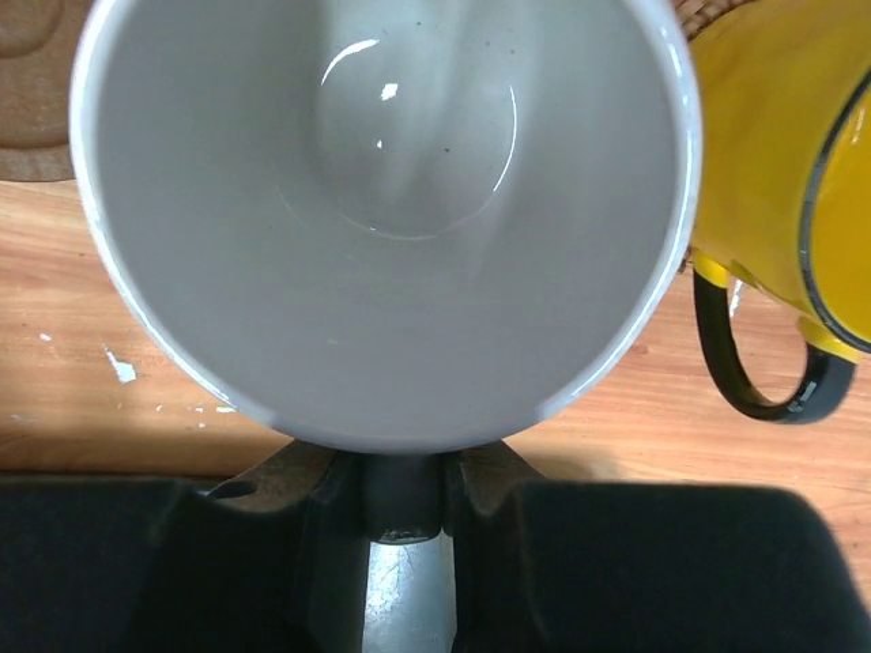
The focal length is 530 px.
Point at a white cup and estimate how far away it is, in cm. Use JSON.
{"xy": [395, 221], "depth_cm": 14.6}
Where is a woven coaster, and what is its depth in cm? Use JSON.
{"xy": [41, 30], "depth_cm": 14.8}
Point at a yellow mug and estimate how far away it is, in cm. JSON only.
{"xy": [781, 64], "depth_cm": 11.9}
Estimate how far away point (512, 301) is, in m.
0.110
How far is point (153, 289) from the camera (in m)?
0.086
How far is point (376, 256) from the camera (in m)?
0.136
